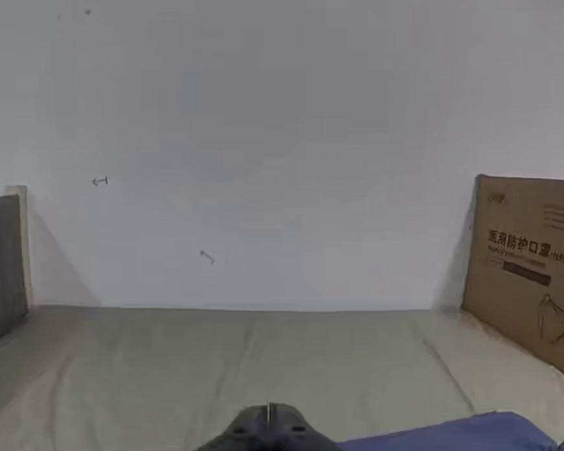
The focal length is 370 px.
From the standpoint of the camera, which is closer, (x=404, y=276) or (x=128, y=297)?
(x=128, y=297)

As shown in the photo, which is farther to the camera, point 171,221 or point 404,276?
point 404,276

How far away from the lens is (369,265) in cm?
118.6

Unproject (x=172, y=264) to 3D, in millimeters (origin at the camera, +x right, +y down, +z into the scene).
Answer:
(-332, 118, 1080)

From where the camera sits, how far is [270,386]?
673mm

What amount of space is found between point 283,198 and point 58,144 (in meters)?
0.72

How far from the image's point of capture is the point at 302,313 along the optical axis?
1.12 metres

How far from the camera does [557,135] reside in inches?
49.75

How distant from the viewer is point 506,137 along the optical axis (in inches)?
47.99

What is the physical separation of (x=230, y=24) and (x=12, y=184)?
0.85 m

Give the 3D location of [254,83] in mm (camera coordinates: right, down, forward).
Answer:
(-80, -428, 1053)

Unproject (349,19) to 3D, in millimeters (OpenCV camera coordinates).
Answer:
(223, -671, 1070)

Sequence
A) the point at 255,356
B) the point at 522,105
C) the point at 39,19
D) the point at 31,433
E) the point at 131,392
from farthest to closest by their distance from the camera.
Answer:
the point at 522,105 > the point at 39,19 > the point at 255,356 > the point at 131,392 > the point at 31,433

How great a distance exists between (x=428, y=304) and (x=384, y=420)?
762 mm

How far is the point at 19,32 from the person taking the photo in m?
0.90

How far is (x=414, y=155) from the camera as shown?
1166mm

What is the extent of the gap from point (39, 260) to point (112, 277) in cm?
25.9

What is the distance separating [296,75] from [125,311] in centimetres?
88.9

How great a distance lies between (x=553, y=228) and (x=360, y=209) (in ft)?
1.96

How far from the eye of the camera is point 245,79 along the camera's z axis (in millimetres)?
1047

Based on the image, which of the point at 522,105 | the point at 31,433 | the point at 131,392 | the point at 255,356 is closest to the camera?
the point at 31,433

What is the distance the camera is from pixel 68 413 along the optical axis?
50.1cm

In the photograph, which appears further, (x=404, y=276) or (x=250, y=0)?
(x=404, y=276)
